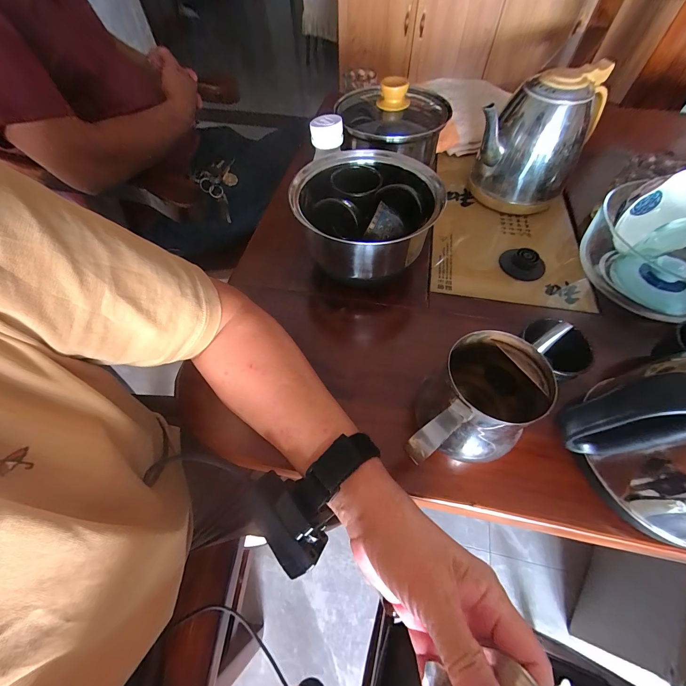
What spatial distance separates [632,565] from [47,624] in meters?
1.016

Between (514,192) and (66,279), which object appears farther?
(514,192)

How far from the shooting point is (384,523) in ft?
0.630

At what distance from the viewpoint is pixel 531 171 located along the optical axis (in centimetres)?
41.8

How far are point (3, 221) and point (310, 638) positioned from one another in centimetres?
96.3

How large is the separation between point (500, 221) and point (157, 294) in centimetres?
48.7

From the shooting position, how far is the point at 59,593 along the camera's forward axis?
167mm

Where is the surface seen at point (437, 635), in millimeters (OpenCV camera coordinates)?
(50, 155, 160)

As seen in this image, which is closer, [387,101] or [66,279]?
[66,279]

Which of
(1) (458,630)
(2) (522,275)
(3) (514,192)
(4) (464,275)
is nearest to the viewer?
(1) (458,630)

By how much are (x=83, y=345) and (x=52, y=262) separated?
0.170ft

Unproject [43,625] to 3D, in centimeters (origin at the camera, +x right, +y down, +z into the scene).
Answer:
(-16.0, 15.1, 16.2)

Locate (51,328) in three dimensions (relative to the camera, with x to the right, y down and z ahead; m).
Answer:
(-0.160, -0.008, 0.166)

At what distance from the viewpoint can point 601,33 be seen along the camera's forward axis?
1.378 metres

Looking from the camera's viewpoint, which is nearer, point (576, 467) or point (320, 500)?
point (320, 500)

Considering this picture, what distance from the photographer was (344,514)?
8.44 inches

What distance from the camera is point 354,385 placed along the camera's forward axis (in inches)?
12.17

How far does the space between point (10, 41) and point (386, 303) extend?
642 millimetres

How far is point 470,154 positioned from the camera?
55.4 cm

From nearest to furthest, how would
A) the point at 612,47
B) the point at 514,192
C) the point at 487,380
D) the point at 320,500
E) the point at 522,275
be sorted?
the point at 320,500 → the point at 487,380 → the point at 522,275 → the point at 514,192 → the point at 612,47

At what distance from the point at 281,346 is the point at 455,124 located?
1.724 feet

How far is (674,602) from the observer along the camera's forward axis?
0.561 meters

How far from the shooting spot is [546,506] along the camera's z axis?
25.3 centimetres
